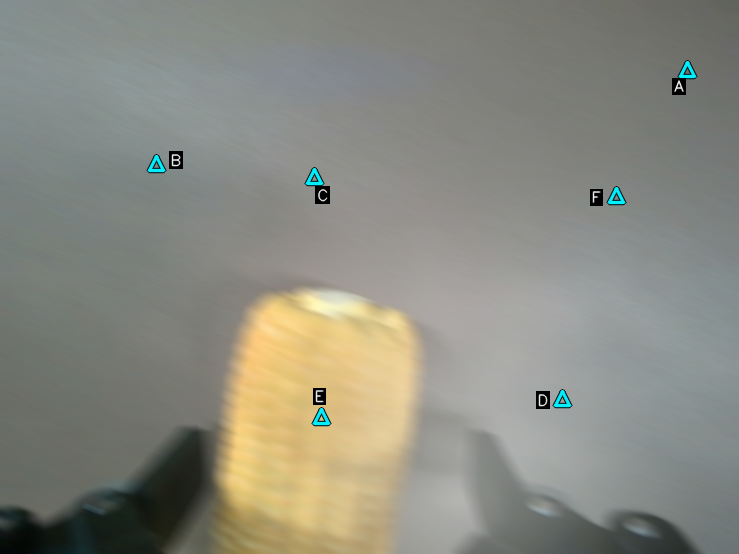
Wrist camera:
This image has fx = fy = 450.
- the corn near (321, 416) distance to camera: 4.5in
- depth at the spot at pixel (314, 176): 5.7in
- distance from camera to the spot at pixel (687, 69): 5.5in
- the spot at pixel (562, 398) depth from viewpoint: 5.8in
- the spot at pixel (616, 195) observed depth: 5.6in
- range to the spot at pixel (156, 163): 5.8in
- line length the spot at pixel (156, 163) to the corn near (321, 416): 3.9in
